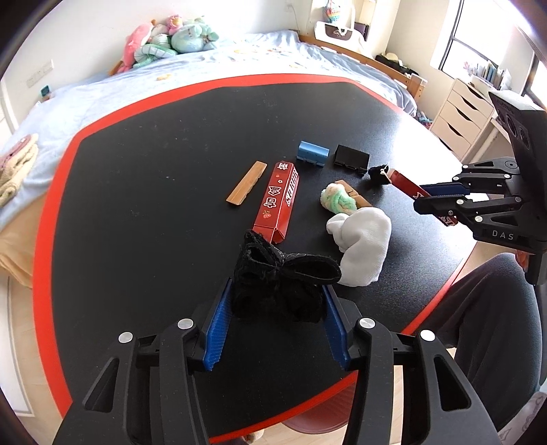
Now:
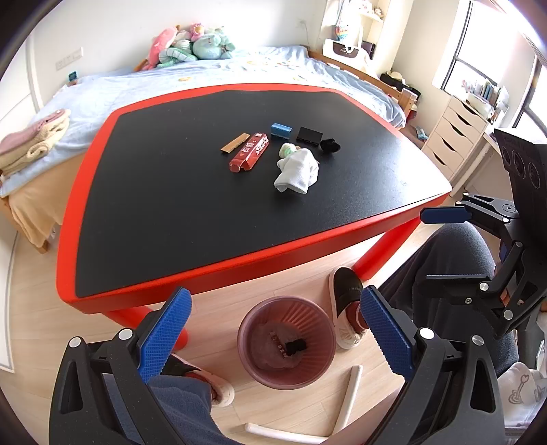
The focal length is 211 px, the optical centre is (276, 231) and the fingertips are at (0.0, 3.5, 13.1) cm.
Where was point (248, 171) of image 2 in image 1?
[280, 243]
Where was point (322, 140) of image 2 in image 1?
[370, 167]
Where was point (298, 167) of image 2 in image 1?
[378, 256]
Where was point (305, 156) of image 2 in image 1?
[386, 233]
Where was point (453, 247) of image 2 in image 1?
[507, 295]
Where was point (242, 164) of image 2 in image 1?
[273, 237]
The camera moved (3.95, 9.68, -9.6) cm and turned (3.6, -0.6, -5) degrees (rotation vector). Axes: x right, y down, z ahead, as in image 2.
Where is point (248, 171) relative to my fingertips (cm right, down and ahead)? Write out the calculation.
Same point in image 1: (280, 243)
Lens distortion: small
Without the rotation = (280, 243) rotated by (-3.6, 0.6, 5) degrees = (281, 257)
Shift in y = 257 - 171 = 86 px
Pixels from centre = 257 - 231 = 26 px
Depth = (focal length * move down - pixels from centre * move ahead) / shift = (211 * 9.68 - 26 * (-9.6)) / 86 = (2042.48 - (-249.6)) / 86 = 2292.08 / 86 = 26.7 cm
Right of the camera ~ -3.6 cm
Down from the camera ~ -8.0 cm
Offset = (right, down, depth) - fingertips = (-3.6, -8.0, 26.7) - (0.0, 3.5, 13.1) = (-3.6, -11.5, 13.6) cm
Between the fingers? no
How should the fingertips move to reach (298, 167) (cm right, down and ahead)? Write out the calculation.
Same point in image 1: (378, 256)
Lens distortion: small
Without the rotation = (378, 256) rotated by (-3.6, 0.6, 5) degrees = (379, 279)
Shift in y = 279 - 167 = 112 px
Pixels from centre = 279 - 231 = 48 px
Depth = (focal length * move down - pixels from centre * move ahead) / shift = (211 * 9.68 - 48 * (-9.6)) / 112 = (2042.48 - (-460.8)) / 112 = 2503.28 / 112 = 22.4 cm
Right of the camera ~ 2.5 cm
Down from the camera ~ -7.1 cm
Offset = (right, down, depth) - fingertips = (2.5, -7.1, 22.4) - (0.0, 3.5, 13.1) = (2.5, -10.6, 9.3) cm
Between the fingers? no
